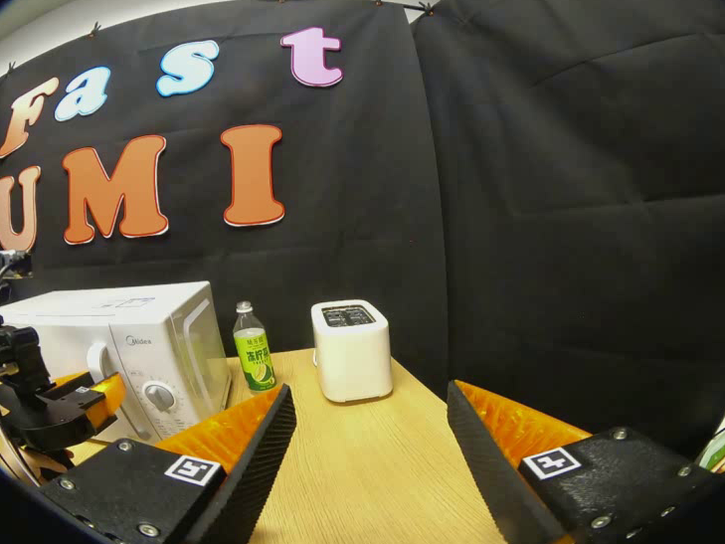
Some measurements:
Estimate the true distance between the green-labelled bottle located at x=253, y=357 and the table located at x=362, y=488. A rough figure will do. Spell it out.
thirteen inches

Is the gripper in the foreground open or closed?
The gripper is open, with a wide gap between its two fingers.

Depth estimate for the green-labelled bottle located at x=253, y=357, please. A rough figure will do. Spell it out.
twenty-one inches

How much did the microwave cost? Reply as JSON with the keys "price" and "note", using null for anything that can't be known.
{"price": null, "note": "The photo can't show what the microwave cost."}

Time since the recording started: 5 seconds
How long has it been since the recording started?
It has been 5 seconds since the recording started.

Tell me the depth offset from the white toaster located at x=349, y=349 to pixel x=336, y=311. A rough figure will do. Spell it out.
four inches

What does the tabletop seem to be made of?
The tabletop seems to be made of light-coloured wood.

